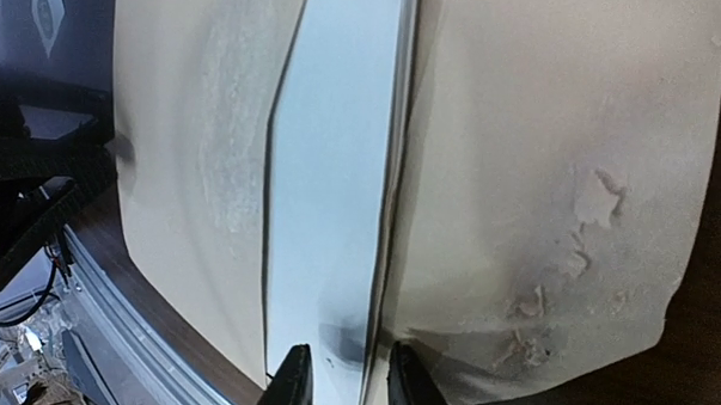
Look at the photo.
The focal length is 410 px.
<question>If this photo were mirrored by mistake, on which side of the tan envelope located at (184, 44) would the folded white letter located at (332, 165) appear, right or left?
A) right
B) left</question>
<answer>B) left</answer>
<question>Taking rightward in the camera view as positive, is the sideways position of the tan envelope located at (184, 44) minus that of the gripper positive or negative?
A) negative
B) positive</question>
<answer>A) negative</answer>
